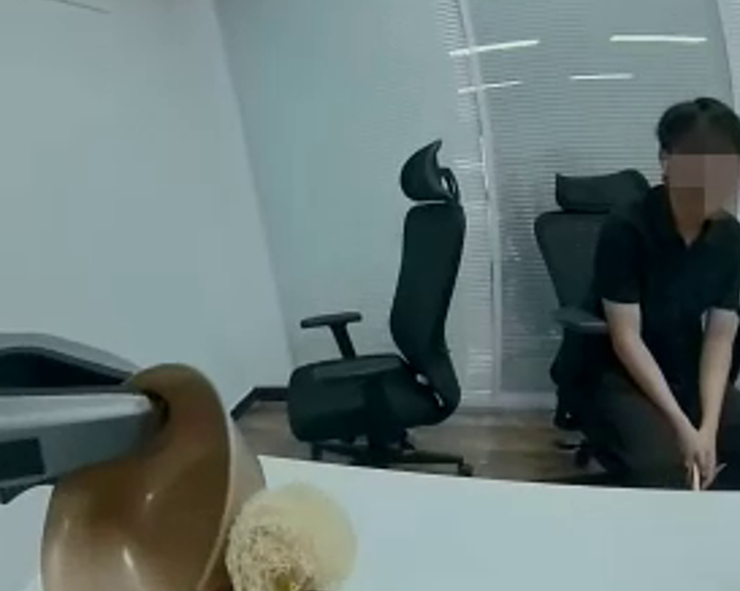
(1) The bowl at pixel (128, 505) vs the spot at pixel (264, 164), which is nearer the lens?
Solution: The bowl at pixel (128, 505)
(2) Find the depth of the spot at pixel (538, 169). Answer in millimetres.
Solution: 1737mm
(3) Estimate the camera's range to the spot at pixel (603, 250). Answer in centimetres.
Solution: 103.7cm
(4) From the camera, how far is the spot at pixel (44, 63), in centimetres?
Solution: 113.5cm
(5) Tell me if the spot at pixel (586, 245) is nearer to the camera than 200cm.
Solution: Yes
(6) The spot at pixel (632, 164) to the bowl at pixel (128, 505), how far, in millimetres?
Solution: 2000mm
